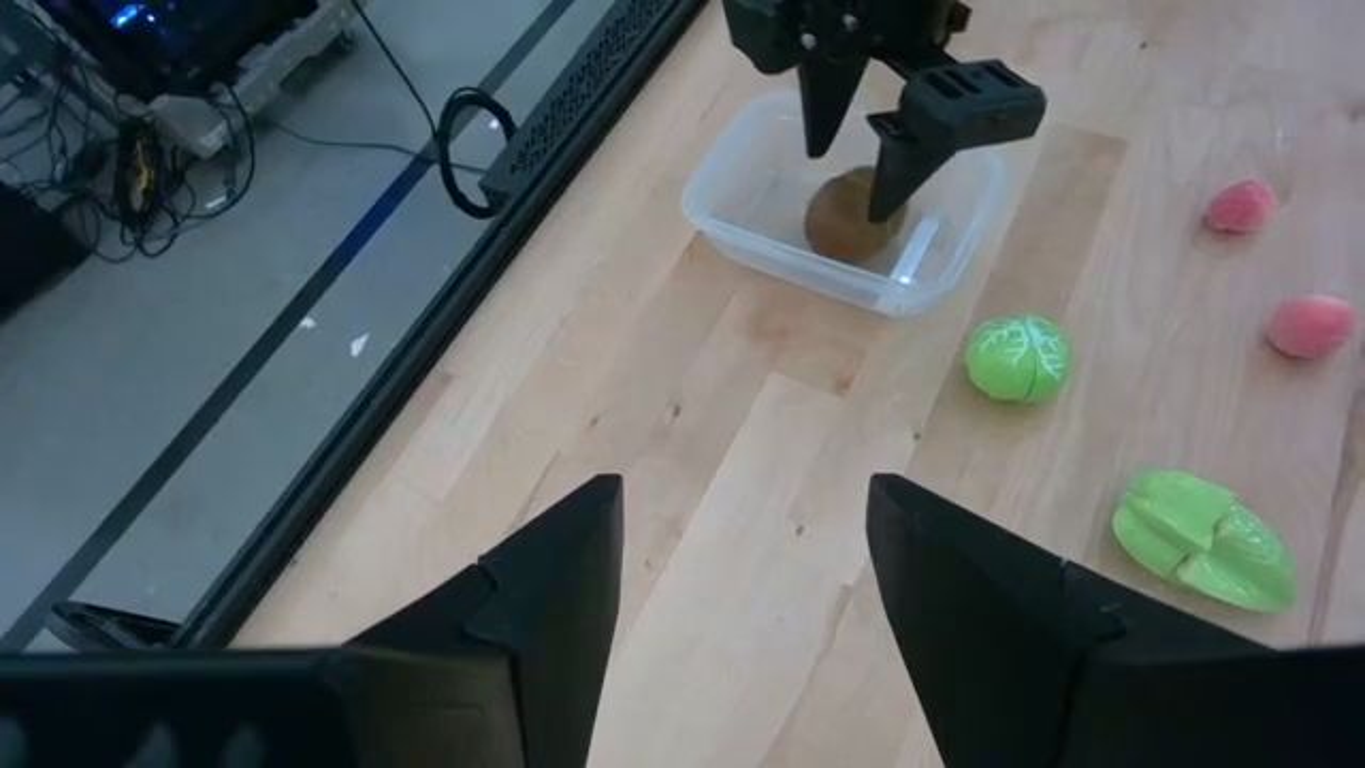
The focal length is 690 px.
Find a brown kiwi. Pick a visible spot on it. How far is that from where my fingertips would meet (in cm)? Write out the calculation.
Where the fingertips would meet: pixel (751, 511), depth ≈ 11.0 cm
Brown kiwi: pixel (845, 237), depth ≈ 40.6 cm
Forward = object depth − fingertip depth = 40.6 − 11.0 = 29.6 cm
Right of the fingertips ≈ 8.3 cm
Down from the fingertips ≈ -10.9 cm
Distance = √(forward² + right² + down²) = √(29.6² + 8.3² + (-10.9)²) = 32.6 cm
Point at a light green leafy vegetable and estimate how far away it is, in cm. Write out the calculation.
Location: (1186, 530)
Edges: (1193, 587), (1230, 492)
Apparent span = √((1230 − 1193)² + (587 − 492)²) = 102 px
True span ≈ 4.5 cm
Distance from the camera = focal length × true span / apparent span = 690 × 4.5 / 102 = 30.4 cm
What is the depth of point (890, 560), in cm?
9.6
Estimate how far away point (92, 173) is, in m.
1.988
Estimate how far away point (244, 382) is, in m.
1.567
